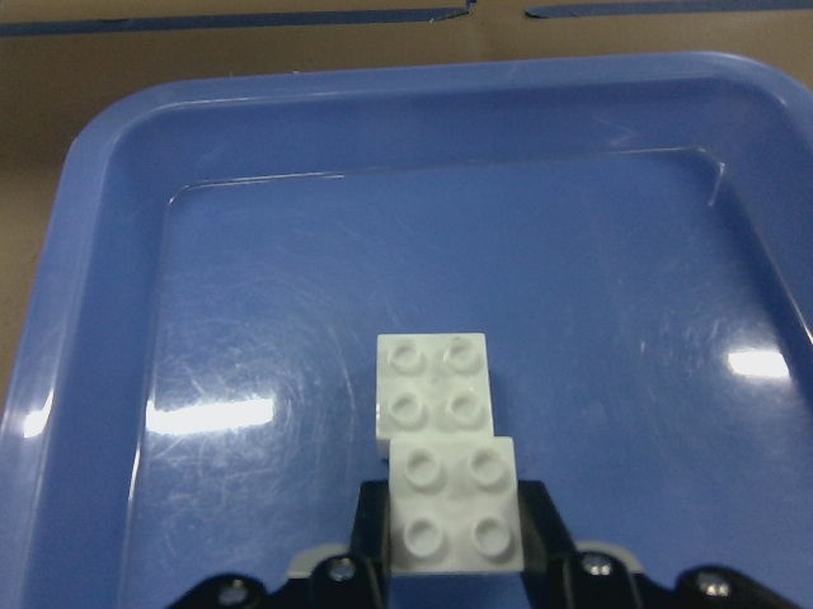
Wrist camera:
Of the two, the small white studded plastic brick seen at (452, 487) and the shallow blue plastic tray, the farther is the shallow blue plastic tray.
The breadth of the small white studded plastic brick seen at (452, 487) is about 3.1 cm.
